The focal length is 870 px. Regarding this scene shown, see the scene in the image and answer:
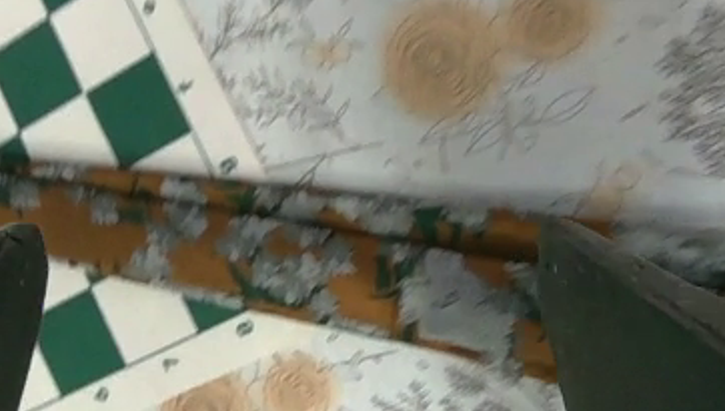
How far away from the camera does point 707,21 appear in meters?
0.301

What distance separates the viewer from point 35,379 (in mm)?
378

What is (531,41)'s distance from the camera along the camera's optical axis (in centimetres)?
31.5

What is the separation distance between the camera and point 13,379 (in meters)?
0.130

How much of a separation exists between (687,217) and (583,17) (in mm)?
78

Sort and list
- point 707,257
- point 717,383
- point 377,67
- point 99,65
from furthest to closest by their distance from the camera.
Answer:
point 99,65
point 377,67
point 707,257
point 717,383

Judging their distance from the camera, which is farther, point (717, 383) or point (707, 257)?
point (707, 257)

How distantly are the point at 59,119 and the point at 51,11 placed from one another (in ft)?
0.152

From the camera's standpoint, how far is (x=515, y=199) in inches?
12.70

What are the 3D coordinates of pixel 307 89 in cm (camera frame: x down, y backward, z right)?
(-4.6, -33.5, -2.2)

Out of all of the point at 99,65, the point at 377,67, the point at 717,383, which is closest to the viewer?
the point at 717,383

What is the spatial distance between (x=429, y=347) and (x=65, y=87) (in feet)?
0.606

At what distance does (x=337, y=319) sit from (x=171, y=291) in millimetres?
75

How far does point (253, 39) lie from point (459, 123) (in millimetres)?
87

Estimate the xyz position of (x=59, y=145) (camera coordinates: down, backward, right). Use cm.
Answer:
(-2.6, -36.1, -13.0)

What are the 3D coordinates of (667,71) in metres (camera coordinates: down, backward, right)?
(-0.047, -0.306, 0.105)

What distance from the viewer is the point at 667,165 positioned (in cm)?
31.0

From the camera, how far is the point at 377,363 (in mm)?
342

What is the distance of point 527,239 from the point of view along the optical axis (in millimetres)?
316

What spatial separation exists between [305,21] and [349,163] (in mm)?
58

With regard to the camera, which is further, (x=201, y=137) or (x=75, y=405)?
(x=75, y=405)

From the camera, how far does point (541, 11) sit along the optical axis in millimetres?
313
